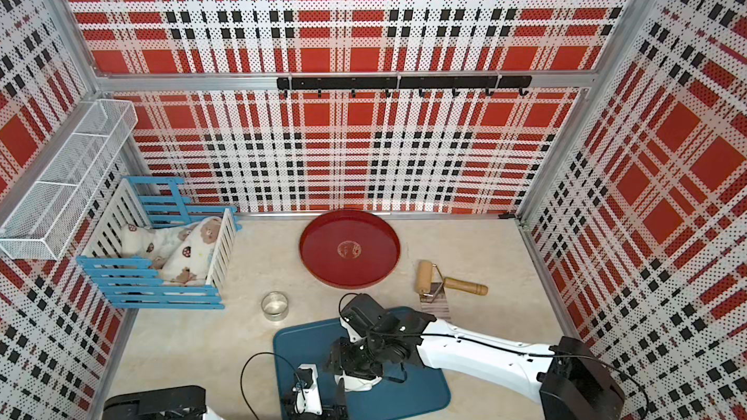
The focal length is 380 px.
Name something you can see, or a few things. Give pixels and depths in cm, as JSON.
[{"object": "wooden rolling pin", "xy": [429, 280], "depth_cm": 105.1}, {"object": "round red tray", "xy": [347, 250], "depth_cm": 114.3}, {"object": "blue white toy crib", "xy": [150, 246], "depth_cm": 108.3}, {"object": "white wire mesh basket", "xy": [45, 220], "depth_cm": 70.4}, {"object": "baby doll in crib", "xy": [182, 254], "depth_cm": 105.7}]
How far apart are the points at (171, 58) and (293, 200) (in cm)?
53.3
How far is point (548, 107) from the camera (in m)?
0.987
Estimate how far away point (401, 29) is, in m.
0.843
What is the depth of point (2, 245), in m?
0.625
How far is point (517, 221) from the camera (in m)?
1.243
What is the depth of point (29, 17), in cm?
73.7
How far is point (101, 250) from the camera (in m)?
0.946
